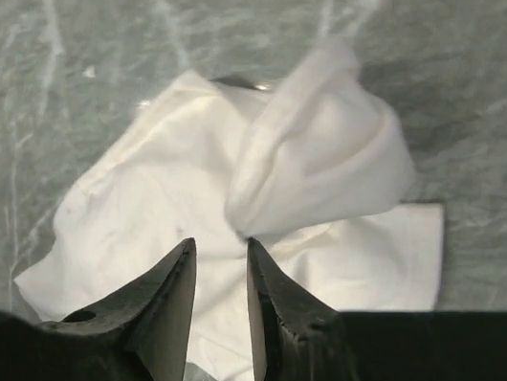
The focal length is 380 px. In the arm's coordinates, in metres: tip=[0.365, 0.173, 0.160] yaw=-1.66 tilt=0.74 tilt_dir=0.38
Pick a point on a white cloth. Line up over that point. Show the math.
White cloth: pixel (220, 165)
Spot straight below the gripper: (245, 229)
Gap right in the picture ≈ -0.048 m
Gap up in the picture ≈ 0.019 m
Picture right, in the arm's axes = (cos(yaw), sin(yaw)) = (cos(-1.66), sin(-1.66)) = (-0.089, -0.996)
Picture up, in the arm's axes = (-sin(yaw), cos(yaw)) = (0.996, -0.089)
Move = gap right × picture right + gap up × picture up = -0.048 × (-0.089, -0.996) + 0.019 × (0.996, -0.089) = (0.023, 0.046) m
Target = tip + move = (0.365, 0.173) + (0.023, 0.046) = (0.388, 0.219) m
Distance to move = √(0.023² + 0.046²) = 0.051 m
Lined up already (within 0.02 m)? 0.051 ≥ 0.02, so no
